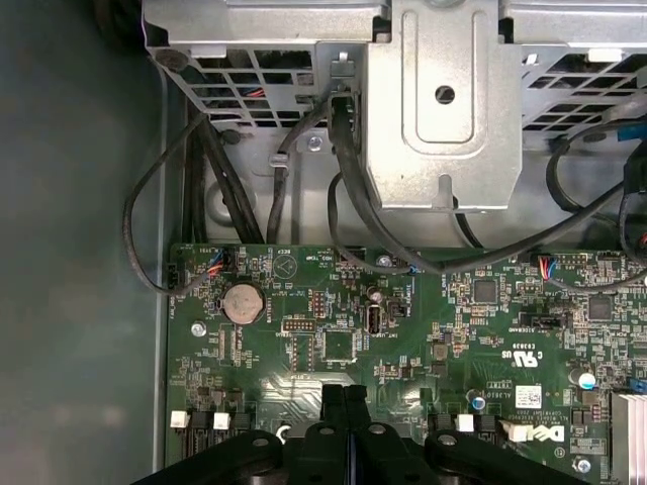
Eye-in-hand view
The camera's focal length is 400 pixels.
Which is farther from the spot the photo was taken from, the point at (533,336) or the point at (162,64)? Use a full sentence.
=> Of the point at (533,336) and the point at (162,64), the one with the larger depth is the point at (533,336).
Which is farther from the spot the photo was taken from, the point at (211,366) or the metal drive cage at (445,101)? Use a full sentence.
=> Of the point at (211,366) and the metal drive cage at (445,101), the one with the larger depth is the point at (211,366).
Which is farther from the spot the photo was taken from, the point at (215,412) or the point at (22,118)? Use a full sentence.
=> Of the point at (215,412) and the point at (22,118), the one with the larger depth is the point at (215,412).
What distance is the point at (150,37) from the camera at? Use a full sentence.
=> Looking through the camera, the point at (150,37) is about 13.2 centimetres away.
